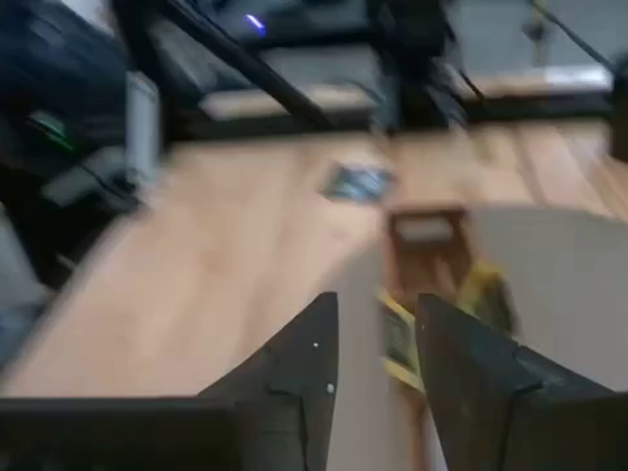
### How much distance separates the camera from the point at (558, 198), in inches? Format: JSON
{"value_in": 17.2}

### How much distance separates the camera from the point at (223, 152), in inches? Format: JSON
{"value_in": 24.8}

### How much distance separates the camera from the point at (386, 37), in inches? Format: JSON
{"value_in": 20.7}

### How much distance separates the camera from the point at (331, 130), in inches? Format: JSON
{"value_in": 24.5}

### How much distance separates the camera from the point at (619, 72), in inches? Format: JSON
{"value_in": 17.2}

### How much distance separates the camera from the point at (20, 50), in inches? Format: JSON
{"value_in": 28.5}

